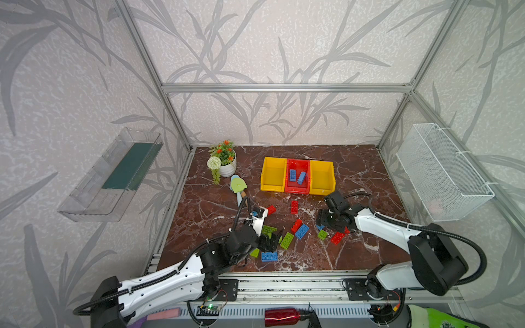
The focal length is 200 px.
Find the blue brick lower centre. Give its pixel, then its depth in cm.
(300, 233), 87.2 cm
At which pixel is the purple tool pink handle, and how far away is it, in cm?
(171, 313), 68.9 cm
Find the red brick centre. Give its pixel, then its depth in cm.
(299, 222), 90.7 cm
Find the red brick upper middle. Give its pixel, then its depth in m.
(294, 203), 0.975 m
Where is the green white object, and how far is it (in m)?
(421, 316), 0.690 m
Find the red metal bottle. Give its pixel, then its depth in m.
(276, 317), 0.664 m
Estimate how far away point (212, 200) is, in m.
0.998
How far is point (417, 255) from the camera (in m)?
0.441
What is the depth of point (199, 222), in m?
0.922
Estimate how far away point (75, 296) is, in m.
0.575
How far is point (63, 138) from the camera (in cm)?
53.8
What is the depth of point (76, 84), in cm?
57.9
